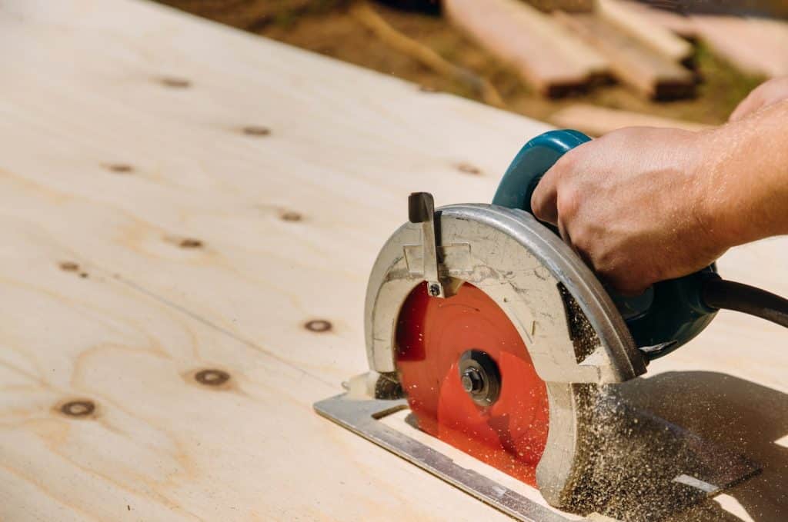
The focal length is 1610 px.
Find the depth of the teal motor housing.
Answer: Depth: 118.5 centimeters.
Let me know the depth of the depth adjustment lever near (428,238).
Answer: The camera is 119.6 centimeters from the depth adjustment lever near (428,238).
depth from camera for the point at (614,211)
Answer: 111.9 centimeters or so.
In this picture, how far from the camera is the orange saw blade?
Answer: Roughly 125.4 centimeters from the viewpoint.
Camera distance of the saw blade bolt near (480,377)?
Answer: Maybe 120.2 centimeters.
